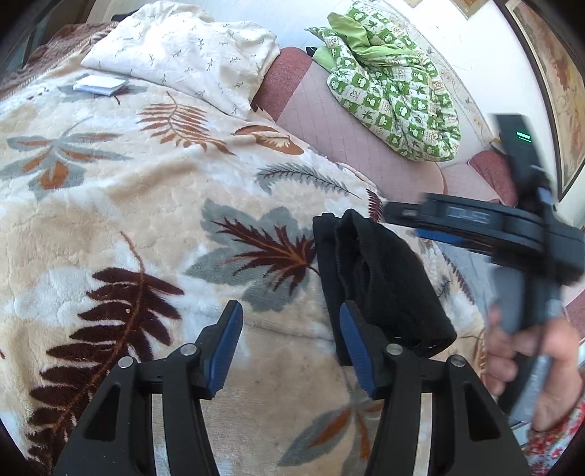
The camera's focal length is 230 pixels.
Measured from the camera, the surface at x=112, y=330 is 3 inches away.
Measured in 3D, the distance from the surface at x=211, y=160 to the surface at x=301, y=274 is 6 inches.
From the lens, the surface at x=480, y=280 is about 17 inches away.
Comparing the surface at x=374, y=334 and the surface at x=304, y=145, the more distant object is the surface at x=304, y=145.
